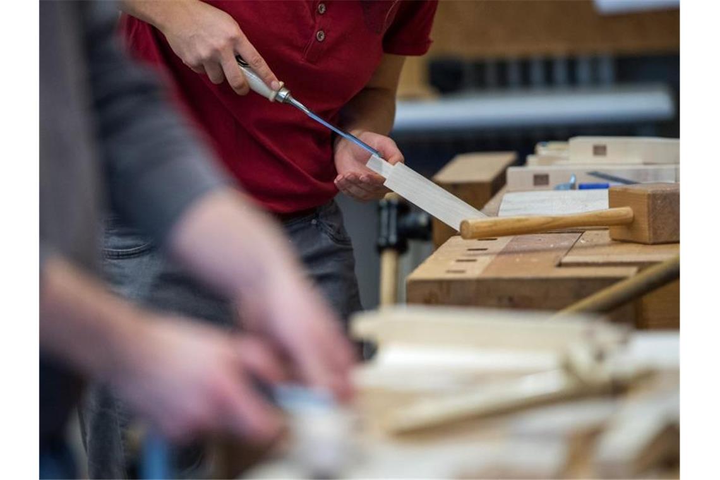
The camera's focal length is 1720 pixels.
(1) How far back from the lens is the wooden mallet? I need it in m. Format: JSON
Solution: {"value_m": 2.85}
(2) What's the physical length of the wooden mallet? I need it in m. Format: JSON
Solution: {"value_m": 0.36}
